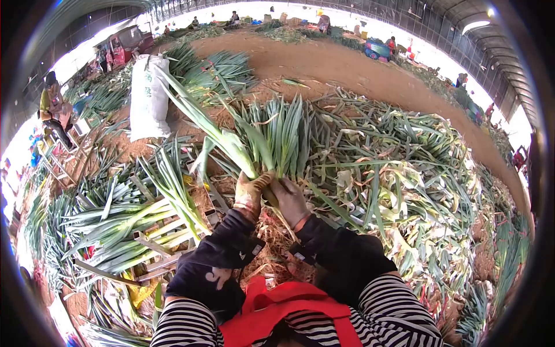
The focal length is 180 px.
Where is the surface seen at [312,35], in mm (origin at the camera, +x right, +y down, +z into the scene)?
(1143, -3923, 3855)

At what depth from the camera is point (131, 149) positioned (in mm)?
1211

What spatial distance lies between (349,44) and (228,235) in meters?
5.359

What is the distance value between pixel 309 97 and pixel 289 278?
62.59 inches

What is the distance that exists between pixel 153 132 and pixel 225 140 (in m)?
1.277

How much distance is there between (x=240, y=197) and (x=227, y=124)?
3.761 feet

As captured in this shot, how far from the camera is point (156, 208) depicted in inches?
27.07

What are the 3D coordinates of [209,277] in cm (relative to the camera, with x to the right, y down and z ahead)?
(-12.0, 19.9, 28.3)

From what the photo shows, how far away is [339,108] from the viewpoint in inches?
60.79

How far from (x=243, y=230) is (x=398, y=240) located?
83.2cm

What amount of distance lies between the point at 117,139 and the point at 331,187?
198.0cm

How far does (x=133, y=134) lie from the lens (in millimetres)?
1214

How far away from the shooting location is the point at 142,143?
1.253 m

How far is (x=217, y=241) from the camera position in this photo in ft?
1.054

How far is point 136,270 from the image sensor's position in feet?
2.091

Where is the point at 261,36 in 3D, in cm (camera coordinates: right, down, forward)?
(-28.7, -362.2, 368.1)

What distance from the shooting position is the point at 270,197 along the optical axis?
435mm

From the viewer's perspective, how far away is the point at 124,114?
1.647 metres
